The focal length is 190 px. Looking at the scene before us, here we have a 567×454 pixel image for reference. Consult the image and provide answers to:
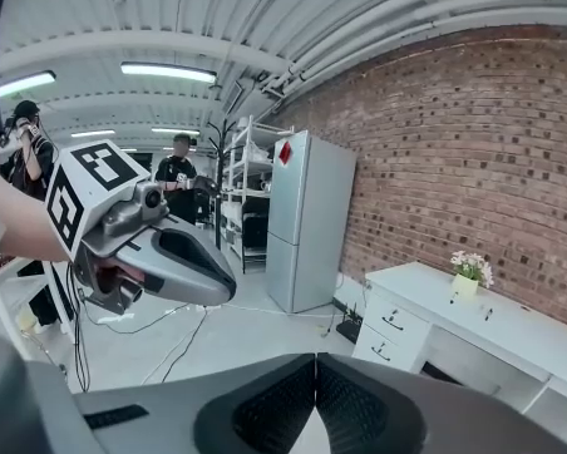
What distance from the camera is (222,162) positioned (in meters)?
1.971

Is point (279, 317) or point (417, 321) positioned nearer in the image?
point (417, 321)

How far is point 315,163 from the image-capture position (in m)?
1.440

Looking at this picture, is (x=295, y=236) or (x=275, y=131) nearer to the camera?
(x=295, y=236)

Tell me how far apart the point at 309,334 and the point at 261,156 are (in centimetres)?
228.4

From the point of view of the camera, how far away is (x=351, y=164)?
1.624 meters

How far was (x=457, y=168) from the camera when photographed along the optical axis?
2.977 feet

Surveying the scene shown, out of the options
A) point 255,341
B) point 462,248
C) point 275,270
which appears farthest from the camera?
point 275,270

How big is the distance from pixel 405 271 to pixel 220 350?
1.334 m

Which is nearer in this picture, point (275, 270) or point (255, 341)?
point (255, 341)

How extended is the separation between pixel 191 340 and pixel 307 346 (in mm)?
883

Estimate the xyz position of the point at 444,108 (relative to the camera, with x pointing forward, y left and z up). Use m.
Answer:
(0.956, -1.052, 0.887)

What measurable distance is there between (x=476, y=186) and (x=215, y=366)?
6.544 ft

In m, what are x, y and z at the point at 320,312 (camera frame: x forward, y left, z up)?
(1.684, -0.343, -0.828)

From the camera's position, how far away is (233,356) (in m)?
1.113

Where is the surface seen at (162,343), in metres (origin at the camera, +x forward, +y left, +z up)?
(1.160, 0.932, -0.802)

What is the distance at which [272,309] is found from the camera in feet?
5.631

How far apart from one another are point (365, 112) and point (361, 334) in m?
1.885

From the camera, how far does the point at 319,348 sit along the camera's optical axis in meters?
1.218

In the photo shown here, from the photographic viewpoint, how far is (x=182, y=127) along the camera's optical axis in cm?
535.0

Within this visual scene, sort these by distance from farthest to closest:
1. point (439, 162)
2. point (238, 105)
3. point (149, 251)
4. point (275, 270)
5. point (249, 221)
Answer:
point (238, 105), point (249, 221), point (275, 270), point (439, 162), point (149, 251)

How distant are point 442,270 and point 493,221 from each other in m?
0.455

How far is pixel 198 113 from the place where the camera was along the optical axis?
4.649 meters
